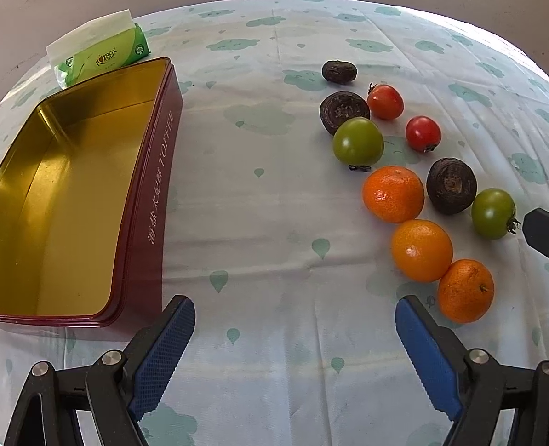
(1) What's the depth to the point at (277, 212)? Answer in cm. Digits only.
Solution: 18.8
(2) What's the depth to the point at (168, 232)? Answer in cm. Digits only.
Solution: 18.3
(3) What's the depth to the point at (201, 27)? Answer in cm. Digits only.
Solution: 38.0
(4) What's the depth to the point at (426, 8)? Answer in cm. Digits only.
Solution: 59.4
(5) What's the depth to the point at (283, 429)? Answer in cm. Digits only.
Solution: 12.0
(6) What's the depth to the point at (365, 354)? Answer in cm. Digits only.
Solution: 13.8
